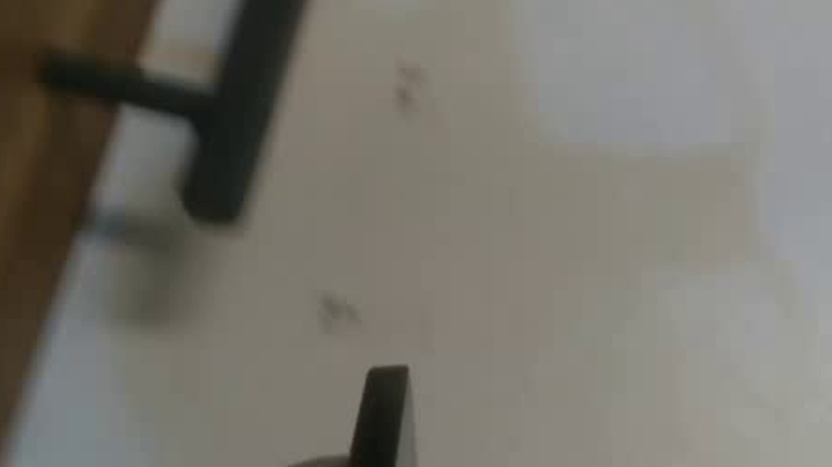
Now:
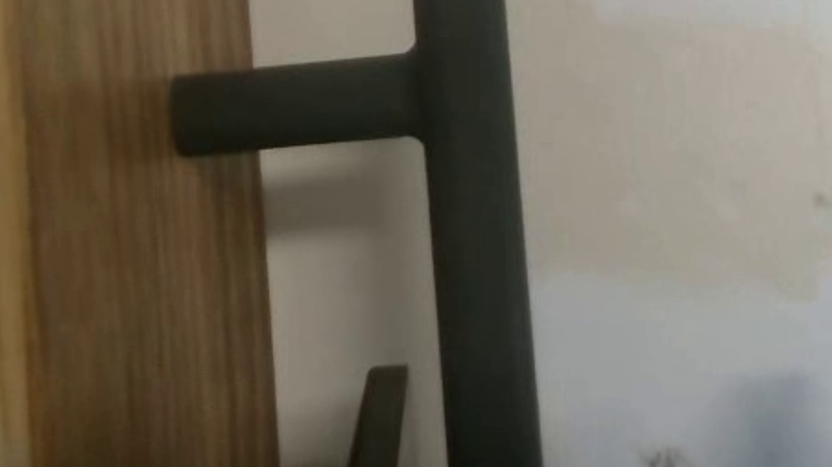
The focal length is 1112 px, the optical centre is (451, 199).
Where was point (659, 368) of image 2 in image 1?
[442, 34]
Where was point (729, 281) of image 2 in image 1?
out of view
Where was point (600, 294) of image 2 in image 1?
out of view
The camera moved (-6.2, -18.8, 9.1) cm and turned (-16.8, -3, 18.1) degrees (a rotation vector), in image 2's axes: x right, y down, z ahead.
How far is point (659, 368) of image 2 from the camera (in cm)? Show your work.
Same point in image 1: (442, 34)
Lens distortion: small
With the camera's turn undone = (442, 34) rotated by (16.8, 3, -18.1) degrees = (391, -316)
Shift in y = -316 − 368 = -684 px
Pixels from centre = -316 − 199 = -515 px
Depth = (focal length × move down − pixels from centre × move ahead) ÷ shift = (1112 × (-18.8) − (-515) × 9.1) ÷ (-684) = (-20905.6 − (-4686.5)) ÷ (-684) = -16219.1 ÷ (-684) = 23.7 cm
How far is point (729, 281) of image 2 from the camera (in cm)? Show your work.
Same point in image 1: out of view, so can't triangulate
Depth by eye ≈ 23.7 cm
